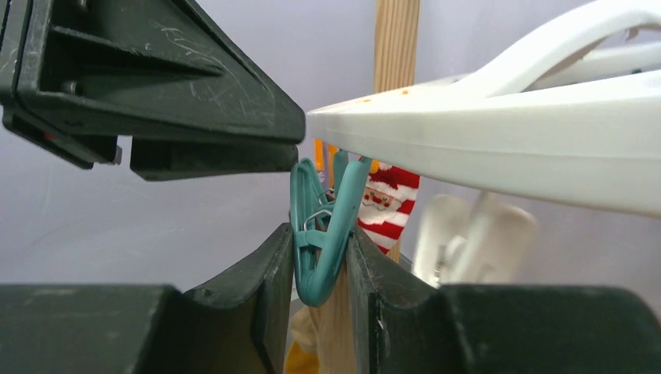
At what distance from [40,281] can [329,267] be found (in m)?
0.58

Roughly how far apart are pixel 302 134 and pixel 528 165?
0.07m

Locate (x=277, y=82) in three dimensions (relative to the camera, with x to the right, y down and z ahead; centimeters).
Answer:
(-8.2, -18.1, 55.9)

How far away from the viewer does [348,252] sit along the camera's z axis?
12.9 centimetres

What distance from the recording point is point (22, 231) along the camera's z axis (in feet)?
1.52

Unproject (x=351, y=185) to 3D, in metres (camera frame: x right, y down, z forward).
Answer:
(0.010, -0.002, 0.128)

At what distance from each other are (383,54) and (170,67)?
30.6 cm

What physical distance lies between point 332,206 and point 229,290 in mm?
70

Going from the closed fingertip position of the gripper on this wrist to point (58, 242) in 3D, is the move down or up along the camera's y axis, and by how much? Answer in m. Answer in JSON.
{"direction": "down", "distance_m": 0.058}

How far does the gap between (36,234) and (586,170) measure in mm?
620

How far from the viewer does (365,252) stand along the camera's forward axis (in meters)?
0.11

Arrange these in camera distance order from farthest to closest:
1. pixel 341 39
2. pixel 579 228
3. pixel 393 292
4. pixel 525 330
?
1. pixel 341 39
2. pixel 579 228
3. pixel 393 292
4. pixel 525 330

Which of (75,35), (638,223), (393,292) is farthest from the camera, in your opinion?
(638,223)

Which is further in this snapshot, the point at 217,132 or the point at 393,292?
the point at 217,132

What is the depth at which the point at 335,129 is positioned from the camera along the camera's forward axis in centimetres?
14.0

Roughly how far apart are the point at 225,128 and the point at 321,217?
52 mm

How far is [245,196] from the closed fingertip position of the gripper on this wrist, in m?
0.49

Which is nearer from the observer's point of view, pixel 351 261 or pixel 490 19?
pixel 351 261

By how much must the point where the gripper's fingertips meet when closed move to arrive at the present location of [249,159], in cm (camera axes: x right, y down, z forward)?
(-3.3, -3.3, 0.9)

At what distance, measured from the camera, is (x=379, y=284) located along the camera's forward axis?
0.272 ft

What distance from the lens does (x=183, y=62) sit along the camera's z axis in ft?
0.37

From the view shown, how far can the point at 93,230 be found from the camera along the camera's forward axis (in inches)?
20.05

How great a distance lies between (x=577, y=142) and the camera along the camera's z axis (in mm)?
67

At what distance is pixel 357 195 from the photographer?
128 millimetres

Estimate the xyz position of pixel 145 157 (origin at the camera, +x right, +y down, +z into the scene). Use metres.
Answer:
(-0.082, -0.015, 0.152)

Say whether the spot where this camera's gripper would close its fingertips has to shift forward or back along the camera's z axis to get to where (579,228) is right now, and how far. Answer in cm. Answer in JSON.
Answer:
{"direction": "forward", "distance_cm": 28.7}

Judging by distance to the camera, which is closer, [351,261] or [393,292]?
[393,292]
